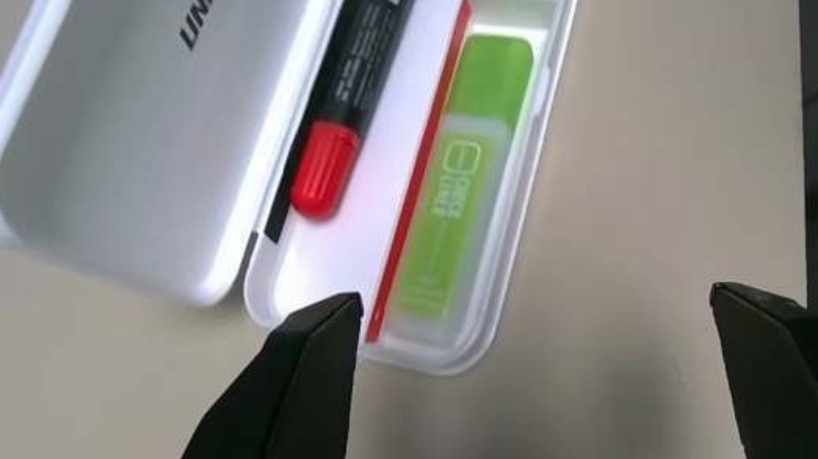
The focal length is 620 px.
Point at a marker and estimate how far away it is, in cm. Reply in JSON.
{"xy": [342, 121], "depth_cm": 21.8}
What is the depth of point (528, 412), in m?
0.193
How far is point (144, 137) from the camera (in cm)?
16.5
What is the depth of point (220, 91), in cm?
19.3
